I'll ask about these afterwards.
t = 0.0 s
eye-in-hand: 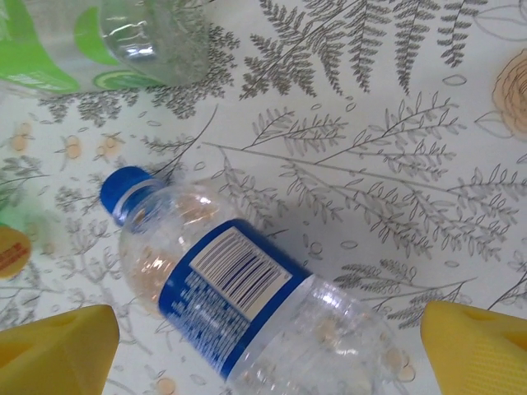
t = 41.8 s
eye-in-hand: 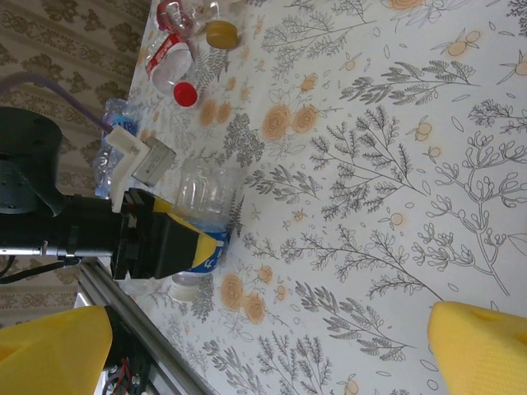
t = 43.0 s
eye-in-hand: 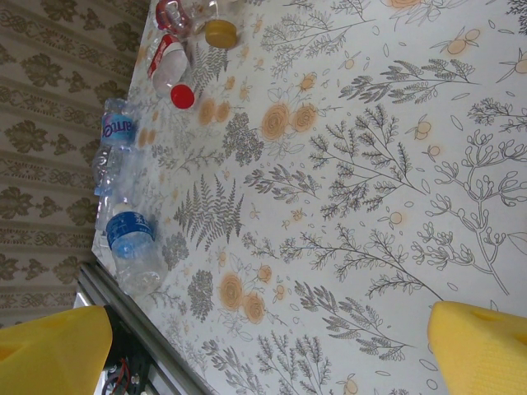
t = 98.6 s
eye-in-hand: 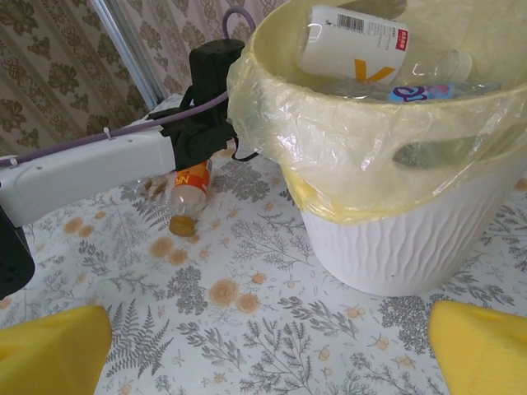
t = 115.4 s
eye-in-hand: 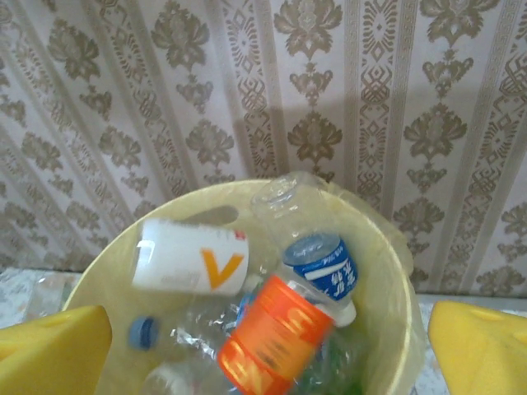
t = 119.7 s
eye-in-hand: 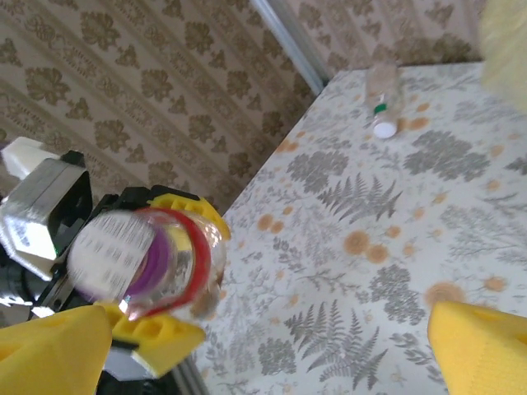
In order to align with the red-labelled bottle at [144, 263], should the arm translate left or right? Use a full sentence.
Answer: Compared with the jaws, the red-labelled bottle at [144, 263] is off to the left.
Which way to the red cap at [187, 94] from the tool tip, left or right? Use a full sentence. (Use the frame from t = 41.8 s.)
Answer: Compared with the jaws, the red cap at [187, 94] is off to the left.
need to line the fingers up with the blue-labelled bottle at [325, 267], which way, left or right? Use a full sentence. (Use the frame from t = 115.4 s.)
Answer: The lateral correction needed for the blue-labelled bottle at [325, 267] is to the right.
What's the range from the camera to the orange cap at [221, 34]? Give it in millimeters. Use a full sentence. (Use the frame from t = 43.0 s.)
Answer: From where the picture was taken, the orange cap at [221, 34] is about 410 mm away.
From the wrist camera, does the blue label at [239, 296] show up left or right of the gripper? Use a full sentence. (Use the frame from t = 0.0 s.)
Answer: Compared with the jaws, the blue label at [239, 296] is off to the left.
